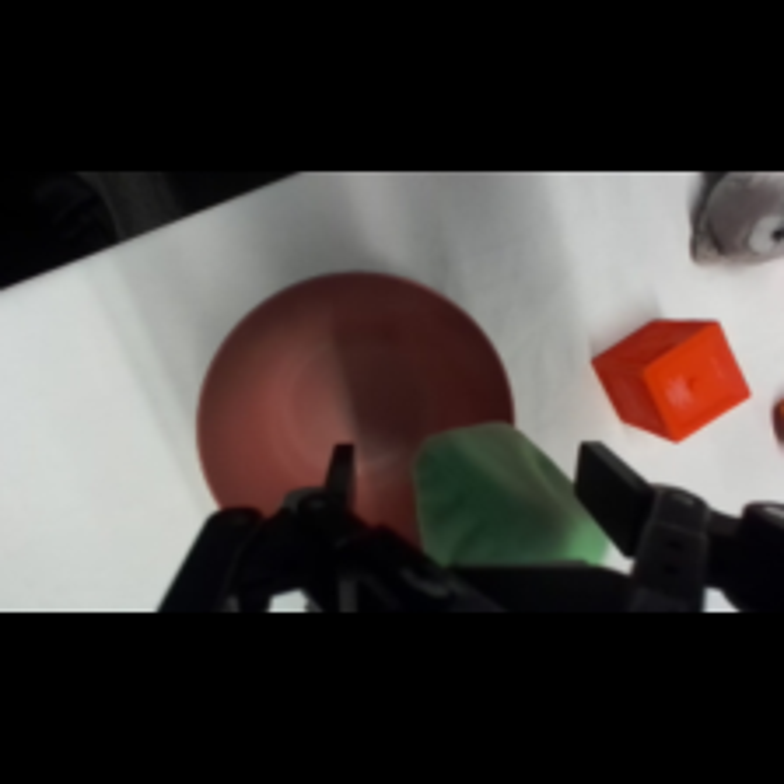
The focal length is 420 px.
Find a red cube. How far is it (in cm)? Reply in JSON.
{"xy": [666, 379], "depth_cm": 25.6}
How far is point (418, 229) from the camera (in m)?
0.275
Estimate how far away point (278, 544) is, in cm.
9.9
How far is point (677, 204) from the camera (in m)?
0.290
